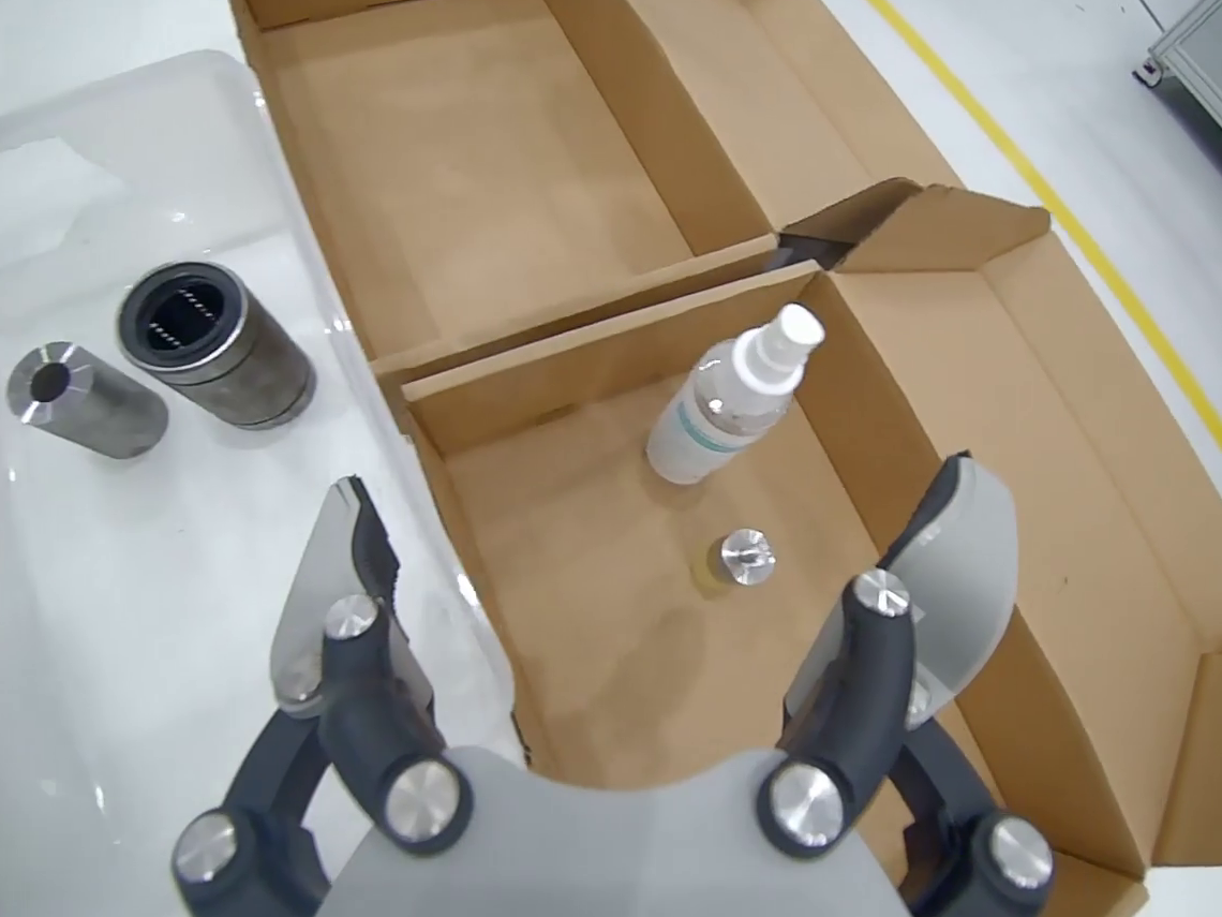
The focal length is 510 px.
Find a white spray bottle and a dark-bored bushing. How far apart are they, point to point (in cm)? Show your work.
White spray bottle: at (729, 409), depth ≈ 19.2 cm
Dark-bored bushing: at (215, 340), depth ≈ 19.6 cm
Offset across the image ≈ 20.2 cm
Depth offset = 19.6 − 19.2 = 0.4 cm
Total distance = √(offset across the image² + depth offset²) = √(20.2² + 0.4²) = 20.2 cm
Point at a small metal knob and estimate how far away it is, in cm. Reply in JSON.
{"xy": [747, 557], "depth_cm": 22.7}
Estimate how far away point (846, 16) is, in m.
1.512
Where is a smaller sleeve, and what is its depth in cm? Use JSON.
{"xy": [82, 400], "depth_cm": 19.9}
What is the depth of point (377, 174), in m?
0.306
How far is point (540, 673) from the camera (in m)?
0.243
